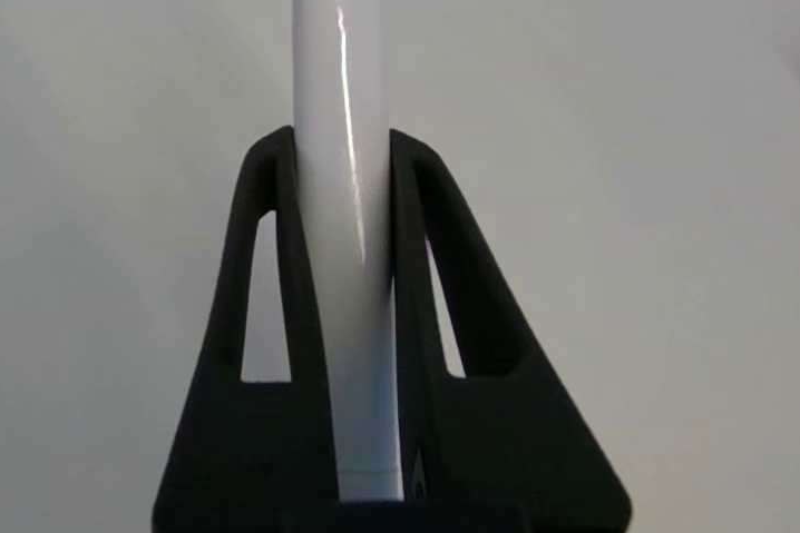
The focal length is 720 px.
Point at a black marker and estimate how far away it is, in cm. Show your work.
Pixel: (341, 112)
Endpoints: (296, 140), (389, 137)
Size in the image = √((389 - 296)² + (140 - 137)²) = 93 px
Physical size ≈ 1.5 cm
Depth = focal length · physical size / size in the image = 720 · 1.5 / 93 = 11.6 cm
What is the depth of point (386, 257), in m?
0.11
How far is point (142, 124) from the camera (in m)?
0.22
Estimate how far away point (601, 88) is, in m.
0.24
